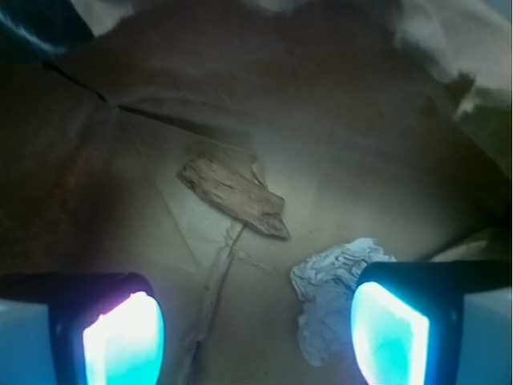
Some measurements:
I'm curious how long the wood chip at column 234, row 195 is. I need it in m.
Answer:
I'd guess 0.064 m.
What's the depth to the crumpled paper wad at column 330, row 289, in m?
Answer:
It's 0.122 m away.
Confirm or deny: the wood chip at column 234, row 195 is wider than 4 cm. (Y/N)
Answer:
N.
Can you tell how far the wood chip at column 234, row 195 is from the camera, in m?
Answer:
It's about 0.147 m away.
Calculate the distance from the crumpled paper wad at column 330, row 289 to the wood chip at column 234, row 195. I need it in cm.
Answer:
Straight line: 6.8 cm.
